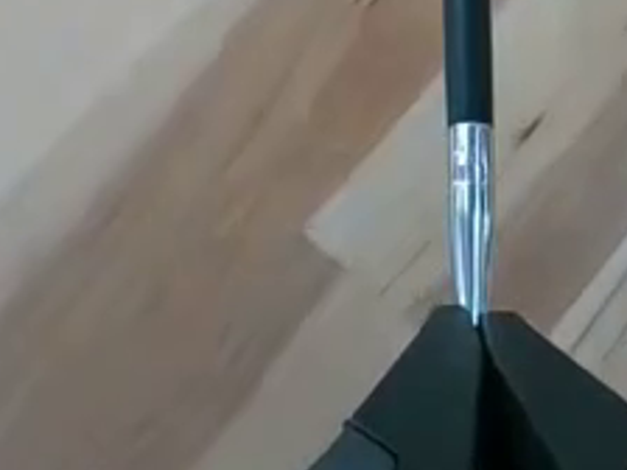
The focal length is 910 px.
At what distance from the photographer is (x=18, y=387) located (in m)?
0.157

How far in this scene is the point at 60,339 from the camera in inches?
6.20

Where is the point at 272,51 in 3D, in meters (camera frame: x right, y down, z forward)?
(-0.007, -0.033, 0.165)

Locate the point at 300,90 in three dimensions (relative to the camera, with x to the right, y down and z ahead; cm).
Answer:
(-0.2, -2.6, 16.3)

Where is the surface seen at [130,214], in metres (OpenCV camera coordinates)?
(-0.031, -0.004, 0.161)

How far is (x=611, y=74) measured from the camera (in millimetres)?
159

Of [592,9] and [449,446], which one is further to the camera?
[592,9]

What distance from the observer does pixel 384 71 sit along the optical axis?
0.162m

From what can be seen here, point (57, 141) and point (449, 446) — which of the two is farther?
point (57, 141)

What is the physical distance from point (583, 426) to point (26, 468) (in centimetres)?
10.7

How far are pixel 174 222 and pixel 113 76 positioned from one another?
29 mm

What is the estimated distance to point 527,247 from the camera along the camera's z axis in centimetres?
15.4

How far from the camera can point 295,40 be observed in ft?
0.540

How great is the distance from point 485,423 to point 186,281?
3.27 inches

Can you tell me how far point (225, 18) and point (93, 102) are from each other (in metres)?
0.028

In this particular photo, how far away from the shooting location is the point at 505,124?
0.521 ft

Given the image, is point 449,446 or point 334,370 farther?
point 334,370

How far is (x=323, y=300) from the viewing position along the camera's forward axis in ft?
0.509

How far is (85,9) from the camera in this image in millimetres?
169

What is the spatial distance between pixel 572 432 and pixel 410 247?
84 millimetres
